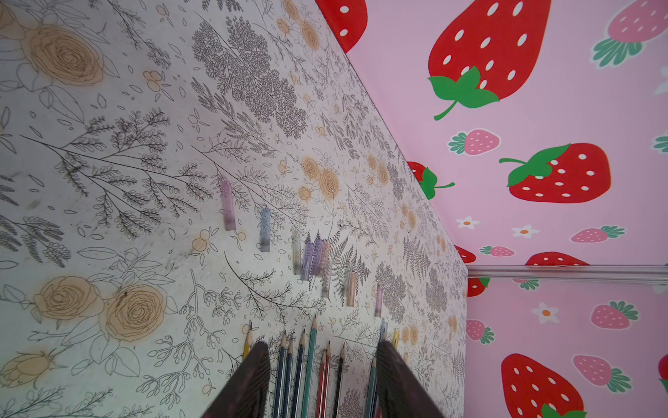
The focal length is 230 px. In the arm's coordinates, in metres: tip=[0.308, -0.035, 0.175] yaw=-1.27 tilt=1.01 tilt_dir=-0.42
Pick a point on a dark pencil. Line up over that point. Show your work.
Dark pencil: at (342, 357)
Where the gripper would land: (192, 310)
Offset right in the picture ≈ 0.198 m
Offset up in the picture ≈ -0.078 m
Picture right, in the arm's axes = (cos(yaw), sin(yaw)) = (cos(-1.27), sin(-1.27)) = (0.296, -0.955)
Picture up, in the arm's axes = (-sin(yaw), cos(yaw)) = (0.955, 0.296)
Move = offset right × picture right + offset up × picture up = 0.198 × (0.296, -0.955) + (-0.078) × (0.955, 0.296) = (-0.016, -0.212) m
Target = tip + move = (0.308, -0.035) + (-0.016, -0.212) = (0.292, -0.247) m
Distance to move = √((-0.016)² + (-0.212)²) = 0.213 m
Lined up to begin with (within 0.02 m)? 0.213 ≥ 0.02, so no
